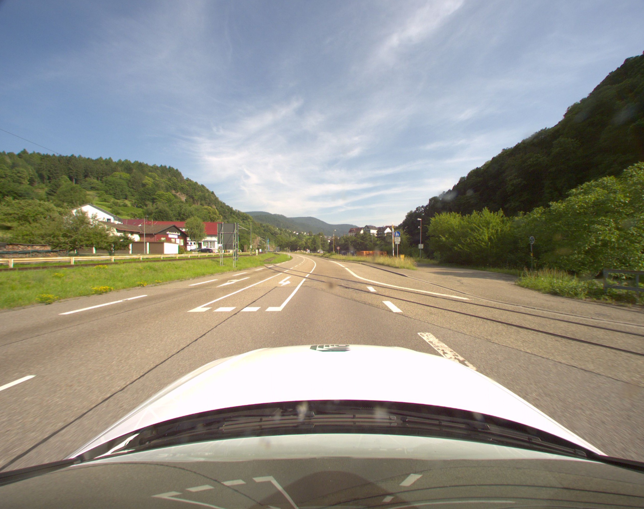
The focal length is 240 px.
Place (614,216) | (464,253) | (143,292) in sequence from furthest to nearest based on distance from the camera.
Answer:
(464,253) → (614,216) → (143,292)

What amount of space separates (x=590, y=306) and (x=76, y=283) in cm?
1760

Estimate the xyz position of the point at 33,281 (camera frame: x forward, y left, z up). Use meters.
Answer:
(9.18, 11.17, -1.05)

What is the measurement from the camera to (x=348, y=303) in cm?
702

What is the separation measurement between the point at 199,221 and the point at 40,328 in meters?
75.0

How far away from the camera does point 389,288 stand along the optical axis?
10.1 meters

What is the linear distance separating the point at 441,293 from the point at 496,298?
1642mm

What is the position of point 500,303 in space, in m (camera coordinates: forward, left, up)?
(7.00, -5.06, -1.46)

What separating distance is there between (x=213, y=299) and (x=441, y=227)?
29.0 meters

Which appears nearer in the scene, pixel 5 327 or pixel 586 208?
pixel 5 327

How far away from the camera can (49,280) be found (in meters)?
9.55

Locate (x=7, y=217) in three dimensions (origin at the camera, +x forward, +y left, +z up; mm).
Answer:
(36861, 48843, 5381)

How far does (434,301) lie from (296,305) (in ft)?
13.8

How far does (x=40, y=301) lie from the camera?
310 inches

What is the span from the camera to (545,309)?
6256 millimetres

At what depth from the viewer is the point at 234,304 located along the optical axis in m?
6.96

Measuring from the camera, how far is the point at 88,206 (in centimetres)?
6268

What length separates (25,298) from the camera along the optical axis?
25.2 ft

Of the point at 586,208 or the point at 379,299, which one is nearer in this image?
the point at 379,299

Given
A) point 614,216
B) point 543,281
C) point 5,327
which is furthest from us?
point 614,216

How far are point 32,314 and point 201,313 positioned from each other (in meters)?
4.44

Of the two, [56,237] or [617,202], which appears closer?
[617,202]

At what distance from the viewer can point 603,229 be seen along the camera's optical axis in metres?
11.9
